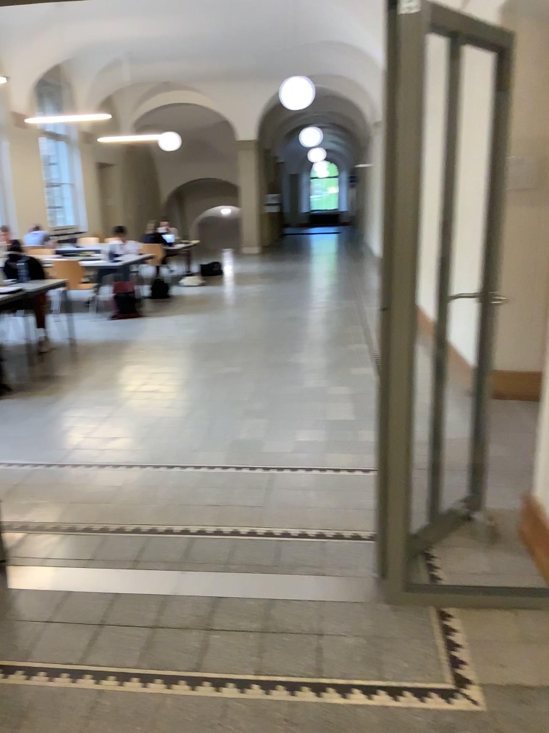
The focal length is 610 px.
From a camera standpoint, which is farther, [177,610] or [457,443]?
[457,443]

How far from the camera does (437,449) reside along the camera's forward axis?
234 centimetres

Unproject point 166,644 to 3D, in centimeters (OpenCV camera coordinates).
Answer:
(-37, 99, 211)

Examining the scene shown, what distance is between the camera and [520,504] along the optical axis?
2.36 m

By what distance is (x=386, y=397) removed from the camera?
217cm

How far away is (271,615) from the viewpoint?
7.38 feet

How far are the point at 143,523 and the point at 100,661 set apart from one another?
0.90 m

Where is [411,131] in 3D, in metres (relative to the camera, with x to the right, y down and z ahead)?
(0.44, -0.72, 1.93)

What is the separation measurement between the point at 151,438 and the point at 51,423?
83 cm

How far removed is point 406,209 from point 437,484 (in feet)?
3.60

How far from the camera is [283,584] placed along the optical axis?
2424mm

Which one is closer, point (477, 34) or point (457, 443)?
point (477, 34)

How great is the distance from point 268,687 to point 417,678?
1.54 ft

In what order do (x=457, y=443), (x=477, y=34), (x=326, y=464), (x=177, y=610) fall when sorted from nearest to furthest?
(x=477, y=34) → (x=177, y=610) → (x=457, y=443) → (x=326, y=464)

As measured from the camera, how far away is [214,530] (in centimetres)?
284

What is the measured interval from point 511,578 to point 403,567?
402mm

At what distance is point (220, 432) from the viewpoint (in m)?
4.06

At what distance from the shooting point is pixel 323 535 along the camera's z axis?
2.76 meters

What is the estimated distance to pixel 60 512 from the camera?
304 cm

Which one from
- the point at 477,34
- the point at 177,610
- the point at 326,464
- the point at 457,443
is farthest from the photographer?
the point at 326,464

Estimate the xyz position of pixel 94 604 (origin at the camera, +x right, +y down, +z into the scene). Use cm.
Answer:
(-68, 94, 233)

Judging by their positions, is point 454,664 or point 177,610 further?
point 177,610

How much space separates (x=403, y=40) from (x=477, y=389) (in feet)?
3.81
